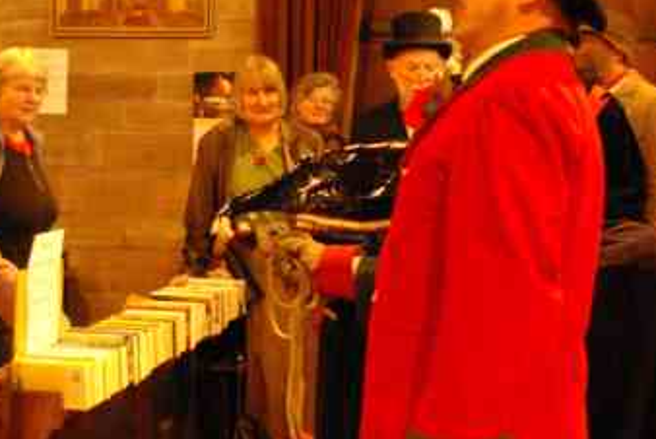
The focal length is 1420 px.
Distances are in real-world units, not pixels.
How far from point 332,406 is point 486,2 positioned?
783mm

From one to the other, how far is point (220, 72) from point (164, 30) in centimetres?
31

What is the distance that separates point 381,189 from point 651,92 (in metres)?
1.83

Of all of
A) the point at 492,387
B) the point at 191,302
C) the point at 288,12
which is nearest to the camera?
the point at 492,387

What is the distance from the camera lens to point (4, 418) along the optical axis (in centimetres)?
293

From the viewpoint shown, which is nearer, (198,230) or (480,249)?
(480,249)

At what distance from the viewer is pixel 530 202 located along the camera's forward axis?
1652 mm

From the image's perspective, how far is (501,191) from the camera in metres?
1.65

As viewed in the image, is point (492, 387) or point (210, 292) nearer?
point (492, 387)

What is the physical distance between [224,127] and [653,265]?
268 centimetres

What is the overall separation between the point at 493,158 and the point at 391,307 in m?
0.24

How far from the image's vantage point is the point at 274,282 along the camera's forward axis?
3.28 m

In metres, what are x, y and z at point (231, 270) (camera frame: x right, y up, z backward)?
(-0.30, -0.16, -4.54)

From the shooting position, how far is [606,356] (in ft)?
6.94

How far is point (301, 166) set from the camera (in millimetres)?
2609

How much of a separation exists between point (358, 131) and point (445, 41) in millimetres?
394

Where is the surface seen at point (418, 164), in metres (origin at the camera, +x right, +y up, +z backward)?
(0.11, 0.07, -1.76)

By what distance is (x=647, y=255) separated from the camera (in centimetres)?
210

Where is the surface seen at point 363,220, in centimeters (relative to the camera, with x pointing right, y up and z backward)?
(6, 0, -249)

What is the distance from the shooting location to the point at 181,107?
6330 millimetres

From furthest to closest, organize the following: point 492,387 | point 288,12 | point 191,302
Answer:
point 288,12, point 191,302, point 492,387

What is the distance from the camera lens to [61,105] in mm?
6388

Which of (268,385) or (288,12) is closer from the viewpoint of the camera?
(268,385)
